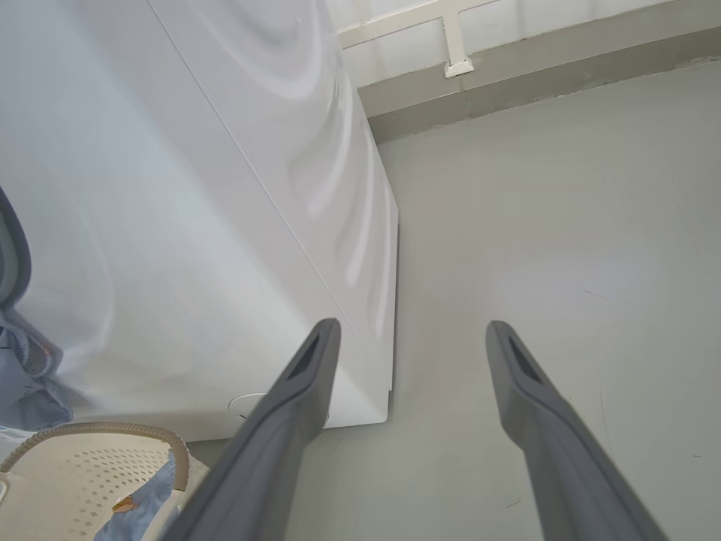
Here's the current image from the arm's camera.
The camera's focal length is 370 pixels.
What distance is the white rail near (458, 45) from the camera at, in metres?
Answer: 0.842 m.
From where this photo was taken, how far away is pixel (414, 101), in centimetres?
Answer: 86.8 cm.
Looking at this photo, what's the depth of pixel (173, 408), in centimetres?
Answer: 41.3 cm.
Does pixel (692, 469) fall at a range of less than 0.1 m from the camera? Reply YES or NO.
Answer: NO.
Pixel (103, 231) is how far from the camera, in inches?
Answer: 9.2 in.
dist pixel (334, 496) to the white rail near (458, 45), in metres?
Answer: 0.920 m.
